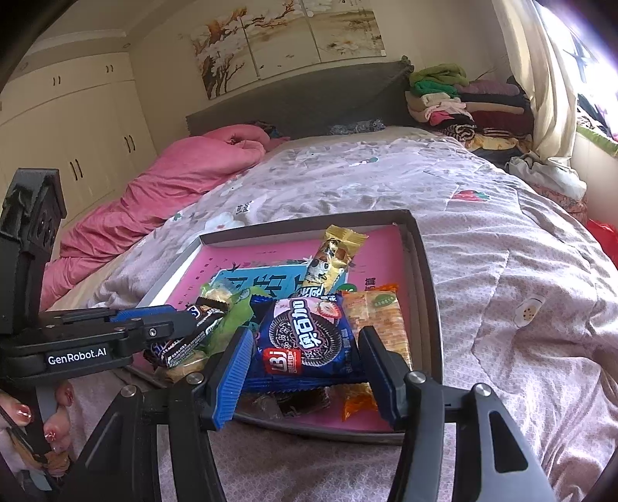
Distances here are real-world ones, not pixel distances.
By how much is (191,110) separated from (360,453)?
9.542 feet

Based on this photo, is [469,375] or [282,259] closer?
[469,375]

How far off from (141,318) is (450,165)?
65.3 centimetres

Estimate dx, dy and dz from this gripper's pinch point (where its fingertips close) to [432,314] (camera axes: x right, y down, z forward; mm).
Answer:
(83, -6, 12)

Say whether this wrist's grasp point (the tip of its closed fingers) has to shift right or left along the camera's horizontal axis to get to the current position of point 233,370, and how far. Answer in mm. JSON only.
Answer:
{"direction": "left", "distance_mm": 30}

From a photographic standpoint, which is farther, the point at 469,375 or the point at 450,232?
the point at 450,232

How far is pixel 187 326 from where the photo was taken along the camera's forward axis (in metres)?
0.152

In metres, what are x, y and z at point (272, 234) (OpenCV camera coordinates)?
(-0.046, -0.048, 0.312)

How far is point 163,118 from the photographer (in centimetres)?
199.8

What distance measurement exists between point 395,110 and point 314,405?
2042mm

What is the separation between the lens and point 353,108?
61.20 inches

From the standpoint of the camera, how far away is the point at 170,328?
0.135 meters

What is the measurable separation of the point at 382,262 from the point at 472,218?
0.151 meters

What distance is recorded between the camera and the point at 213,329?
18.1 centimetres

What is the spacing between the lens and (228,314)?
18.6 centimetres

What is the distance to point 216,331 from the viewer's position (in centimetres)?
17.9

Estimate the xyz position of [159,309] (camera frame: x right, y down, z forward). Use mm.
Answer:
(-123, 33, 169)

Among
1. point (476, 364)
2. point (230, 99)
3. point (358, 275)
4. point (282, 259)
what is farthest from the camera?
point (230, 99)

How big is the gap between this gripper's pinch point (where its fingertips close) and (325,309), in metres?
0.018

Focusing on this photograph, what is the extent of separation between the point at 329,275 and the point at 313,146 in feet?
2.939

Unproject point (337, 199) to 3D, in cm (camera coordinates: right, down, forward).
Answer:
(5.6, -13.0, 42.0)

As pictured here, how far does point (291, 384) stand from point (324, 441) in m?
0.044

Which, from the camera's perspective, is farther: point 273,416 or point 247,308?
point 247,308

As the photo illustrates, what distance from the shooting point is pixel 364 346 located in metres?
0.102

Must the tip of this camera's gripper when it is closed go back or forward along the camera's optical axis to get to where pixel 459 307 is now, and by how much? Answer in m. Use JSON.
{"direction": "forward", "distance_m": 0.027}

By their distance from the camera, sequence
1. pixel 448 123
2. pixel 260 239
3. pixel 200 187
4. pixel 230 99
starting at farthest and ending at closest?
1. pixel 230 99
2. pixel 448 123
3. pixel 200 187
4. pixel 260 239

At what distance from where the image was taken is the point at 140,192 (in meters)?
0.611
